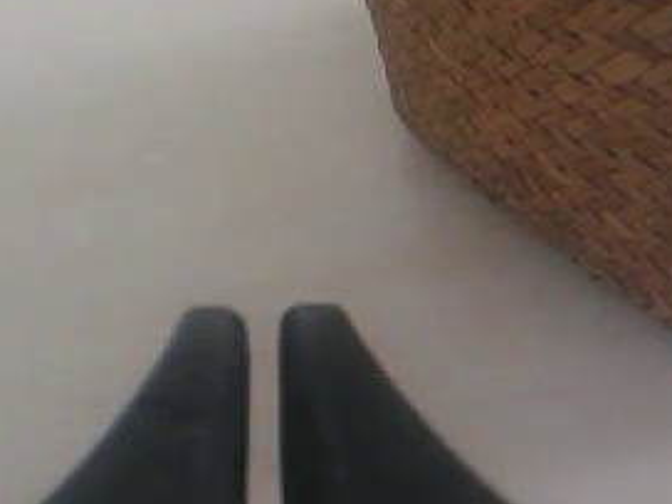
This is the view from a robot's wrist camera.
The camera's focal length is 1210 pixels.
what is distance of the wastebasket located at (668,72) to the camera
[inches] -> 10.1
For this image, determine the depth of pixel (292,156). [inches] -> 16.2
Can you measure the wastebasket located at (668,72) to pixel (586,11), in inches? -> 0.8
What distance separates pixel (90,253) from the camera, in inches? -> 15.6
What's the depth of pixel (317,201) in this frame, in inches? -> 15.5
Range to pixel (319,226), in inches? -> 15.2
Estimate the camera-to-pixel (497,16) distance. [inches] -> 11.3
